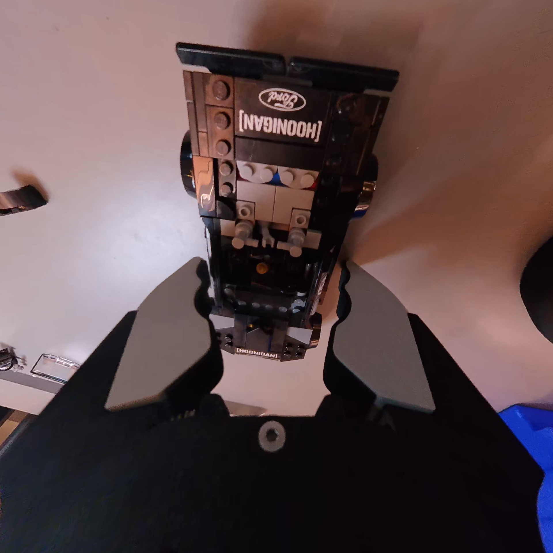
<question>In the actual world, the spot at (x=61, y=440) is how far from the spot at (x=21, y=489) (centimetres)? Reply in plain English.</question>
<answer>Roughly 0.8cm.</answer>
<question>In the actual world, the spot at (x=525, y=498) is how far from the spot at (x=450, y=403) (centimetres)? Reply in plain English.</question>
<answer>Roughly 1.8cm.</answer>
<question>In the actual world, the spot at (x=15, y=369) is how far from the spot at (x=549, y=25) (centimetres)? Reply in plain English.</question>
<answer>Roughly 51.2cm.</answer>
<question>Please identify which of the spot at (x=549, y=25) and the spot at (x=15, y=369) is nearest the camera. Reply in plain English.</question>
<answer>The spot at (x=549, y=25) sits closer.</answer>
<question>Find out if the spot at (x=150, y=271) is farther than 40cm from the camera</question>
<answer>no</answer>
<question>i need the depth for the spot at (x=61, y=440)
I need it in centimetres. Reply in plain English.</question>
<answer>Somewhere near 5.1cm.</answer>
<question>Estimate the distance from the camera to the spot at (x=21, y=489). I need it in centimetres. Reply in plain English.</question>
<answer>I'd say 4.4cm.</answer>
